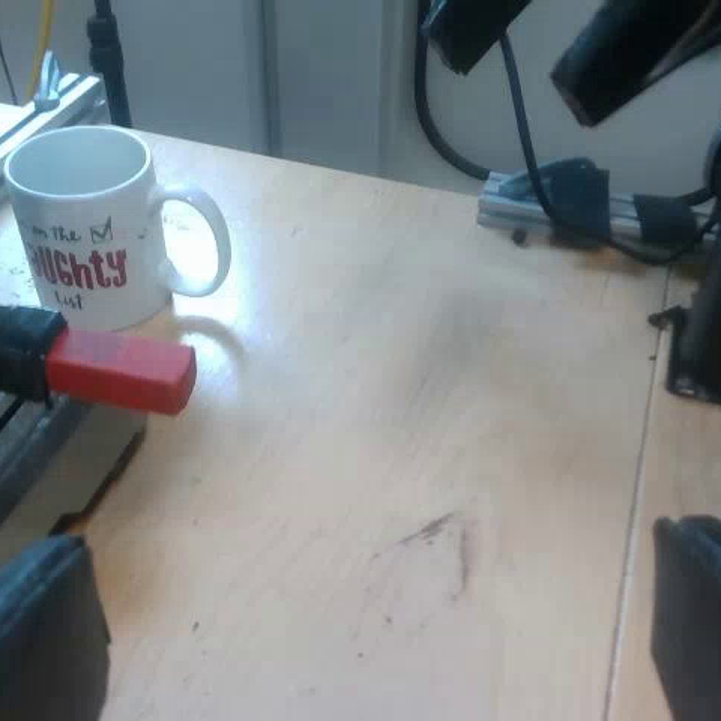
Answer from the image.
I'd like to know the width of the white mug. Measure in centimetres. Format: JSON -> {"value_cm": 10.7}
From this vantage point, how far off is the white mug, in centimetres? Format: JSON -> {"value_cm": 48.3}
